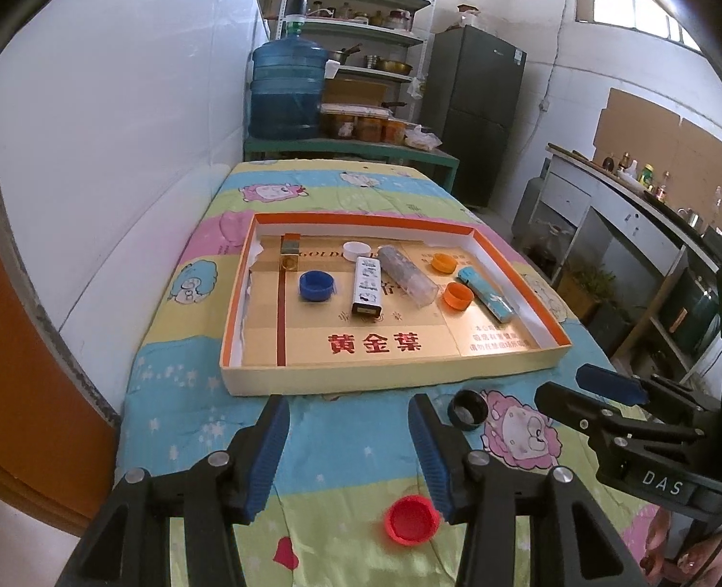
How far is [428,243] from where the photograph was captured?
0.395 m

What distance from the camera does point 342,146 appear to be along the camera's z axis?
0.954 meters

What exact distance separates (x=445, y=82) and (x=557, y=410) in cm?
221.2

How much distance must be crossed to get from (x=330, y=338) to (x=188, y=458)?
14.0cm

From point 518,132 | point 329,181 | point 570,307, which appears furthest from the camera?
point 518,132

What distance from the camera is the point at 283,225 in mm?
344

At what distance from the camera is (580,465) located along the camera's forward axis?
0.533ft

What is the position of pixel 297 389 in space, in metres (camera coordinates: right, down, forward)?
(-0.041, 0.062, 0.181)

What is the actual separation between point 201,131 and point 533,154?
228.6 cm

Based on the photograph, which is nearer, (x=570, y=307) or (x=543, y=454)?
(x=543, y=454)

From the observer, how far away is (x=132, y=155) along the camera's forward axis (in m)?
0.180

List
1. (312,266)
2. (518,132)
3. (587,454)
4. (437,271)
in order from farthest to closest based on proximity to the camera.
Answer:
(518,132) → (437,271) → (312,266) → (587,454)

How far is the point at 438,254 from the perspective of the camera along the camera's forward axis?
0.351 metres

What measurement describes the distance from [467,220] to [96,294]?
0.549m

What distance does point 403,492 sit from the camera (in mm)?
146

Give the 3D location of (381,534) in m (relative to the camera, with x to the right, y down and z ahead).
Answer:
(0.013, 0.131, 0.123)

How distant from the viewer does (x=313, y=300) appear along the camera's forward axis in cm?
25.9

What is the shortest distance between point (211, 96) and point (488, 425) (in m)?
0.608

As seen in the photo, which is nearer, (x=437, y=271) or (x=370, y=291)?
(x=370, y=291)

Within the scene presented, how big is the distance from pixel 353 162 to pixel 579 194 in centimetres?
109.8

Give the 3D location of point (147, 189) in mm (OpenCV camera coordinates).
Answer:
(-202, -107, 219)

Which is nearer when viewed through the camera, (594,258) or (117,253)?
(117,253)

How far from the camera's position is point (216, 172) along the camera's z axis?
49.8cm
